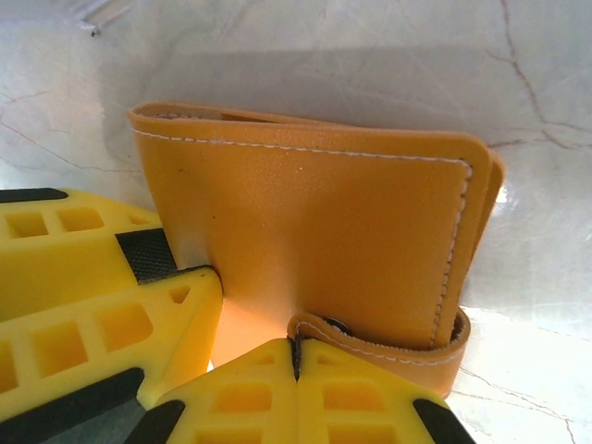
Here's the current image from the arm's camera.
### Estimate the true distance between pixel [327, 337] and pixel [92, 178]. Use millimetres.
Estimated: 88mm.

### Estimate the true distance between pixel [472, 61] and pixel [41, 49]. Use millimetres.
Estimated: 100mm.

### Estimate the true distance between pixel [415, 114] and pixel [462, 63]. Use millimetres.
Estimated: 11mm.

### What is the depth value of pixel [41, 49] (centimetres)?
9.1cm from the camera.

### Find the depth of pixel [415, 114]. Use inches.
Somewhere near 2.7in.

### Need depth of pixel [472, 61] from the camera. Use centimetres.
The depth is 6.0cm.

